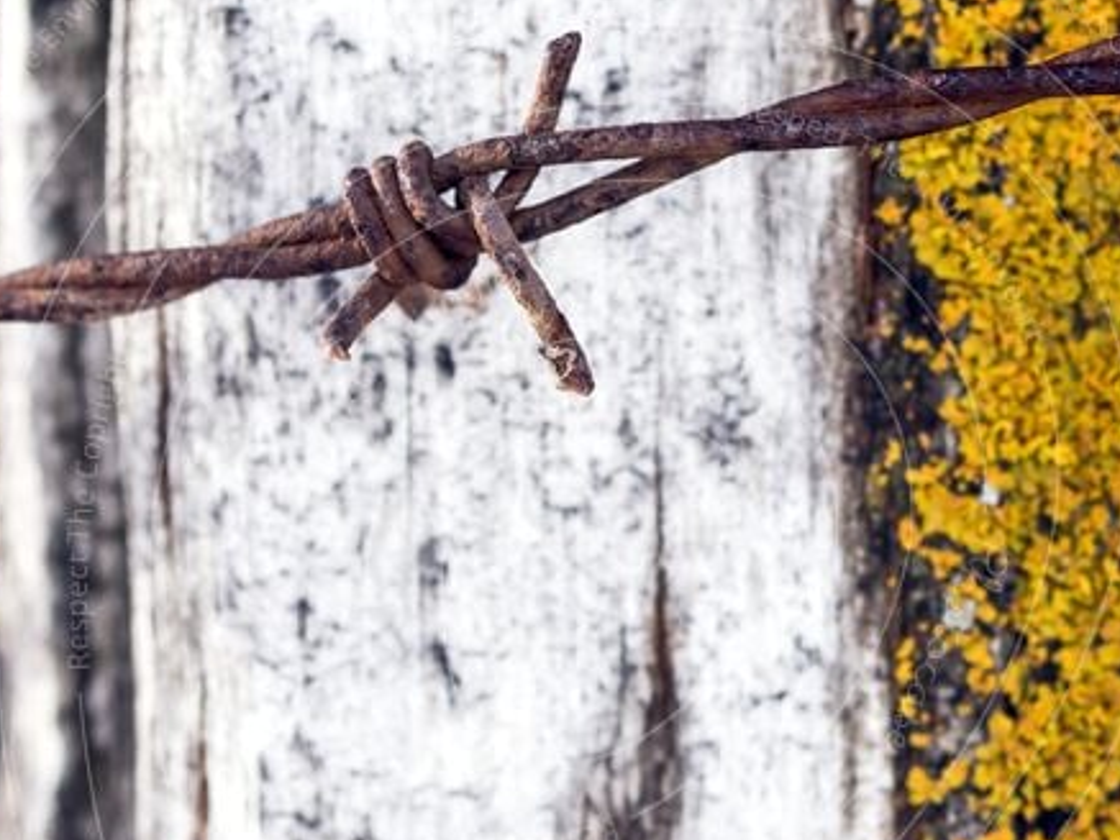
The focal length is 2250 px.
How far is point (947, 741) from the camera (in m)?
0.23
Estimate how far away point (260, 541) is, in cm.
22.3
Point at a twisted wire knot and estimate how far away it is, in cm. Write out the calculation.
Position in the image: (454, 234)
Edges: (344, 359), (577, 34)
Size in the image = √((577 − 344)² + (359 − 34)²) = 400 px
Real size ≈ 3.4 cm
Depth = focal length × real size / size in the image = 2250 × 3.4 / 400 = 19.1 cm
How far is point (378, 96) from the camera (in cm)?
21.7
